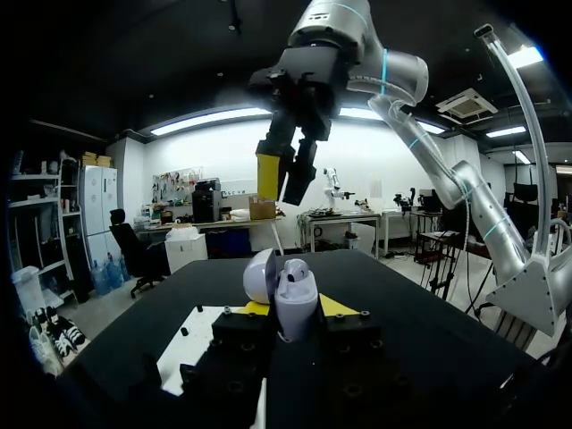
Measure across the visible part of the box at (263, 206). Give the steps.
True size ≈ 32.9 cm
Endpoints: (249, 208), (274, 206)
Apparent size = √((274 - 249)² + (208 - 206)²) = 25 px
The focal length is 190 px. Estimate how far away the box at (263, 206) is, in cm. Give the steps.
Distance from the camera = focal length · true size / apparent size = 190 · 32.9 / 25 = 250.0 cm
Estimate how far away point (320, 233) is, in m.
2.888
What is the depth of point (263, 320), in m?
0.081
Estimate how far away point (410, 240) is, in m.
3.255
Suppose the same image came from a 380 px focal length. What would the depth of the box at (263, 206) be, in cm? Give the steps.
Distance from the camera = focal length · true size / apparent size = 380 · 32.9 / 25 = 500.1 cm
